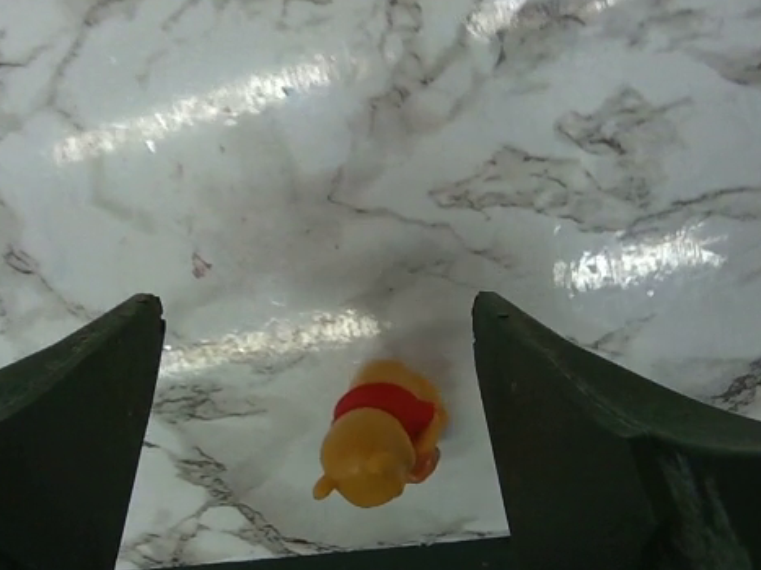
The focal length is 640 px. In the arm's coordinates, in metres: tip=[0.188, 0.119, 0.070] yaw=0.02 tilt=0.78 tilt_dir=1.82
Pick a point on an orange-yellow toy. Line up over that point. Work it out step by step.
Orange-yellow toy: at (390, 419)
Spot straight below the gripper: (361, 268)
Gap right in the picture ≈ 0.014 m
Gap up in the picture ≈ -0.035 m
Picture right, in the arm's axes = (cos(yaw), sin(yaw)) = (cos(0.02), sin(0.02)) = (1.000, 0.020)
Picture up, in the arm's axes = (-sin(yaw), cos(yaw)) = (-0.020, 1.000)
Move = gap right * picture right + gap up * picture up = 0.014 * (1.000, 0.020) + (-0.035) * (-0.020, 1.000) = (0.015, -0.035) m
Goal = tip + move = (0.188, 0.119) + (0.015, -0.035) = (0.203, 0.084) m
Length of the move = sqrt(0.015^2 + (-0.035)^2) = 0.038 m
Lined up before the move (within 0.02 m)? 0.038 >= 0.02, so no
